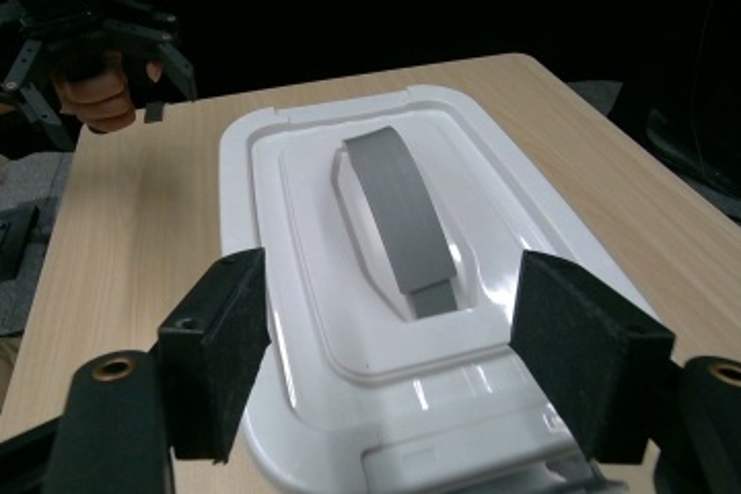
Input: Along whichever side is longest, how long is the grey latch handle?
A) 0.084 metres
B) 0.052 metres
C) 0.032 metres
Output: A
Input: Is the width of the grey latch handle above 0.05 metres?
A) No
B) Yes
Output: A
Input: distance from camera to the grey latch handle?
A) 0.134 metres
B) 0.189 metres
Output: B
